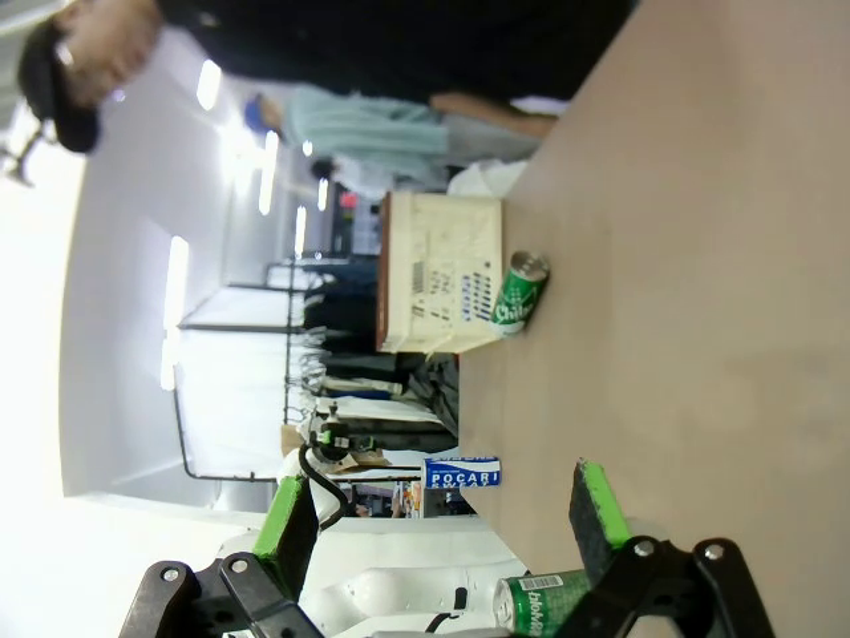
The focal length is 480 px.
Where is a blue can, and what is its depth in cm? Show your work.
Position in the image: (470, 471)
Edge pixels: (422, 474), (499, 471)
Apparent size = sqrt((499 - 422)^2 + (474 - 471)^2) = 77 px
Physical size: about 13.2 cm
Depth = focal length * physical size / apparent size = 480 * 13.2 / 77 = 82.3 cm
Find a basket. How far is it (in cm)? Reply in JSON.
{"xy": [441, 255], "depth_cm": 81.0}
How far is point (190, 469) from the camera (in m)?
2.47
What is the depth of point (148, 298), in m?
2.69
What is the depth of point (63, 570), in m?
1.50
